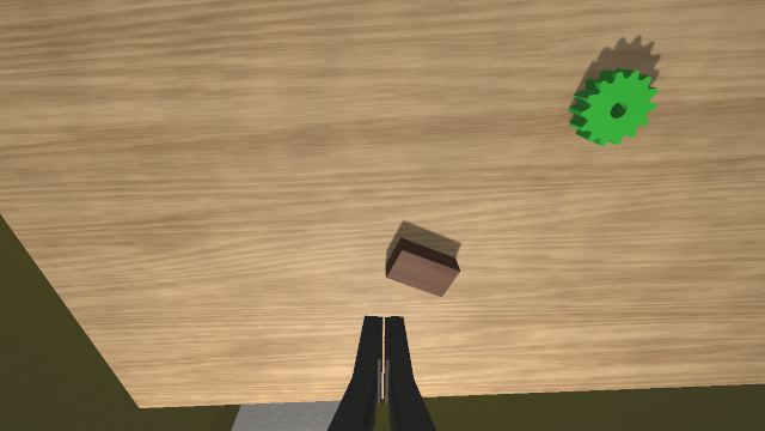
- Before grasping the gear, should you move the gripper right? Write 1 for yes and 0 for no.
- 1
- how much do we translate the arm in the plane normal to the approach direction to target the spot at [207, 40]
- 12 centimetres to the left, 9 centimetres up
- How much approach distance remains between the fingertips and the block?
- 14 centimetres
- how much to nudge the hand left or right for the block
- 3 centimetres to the right
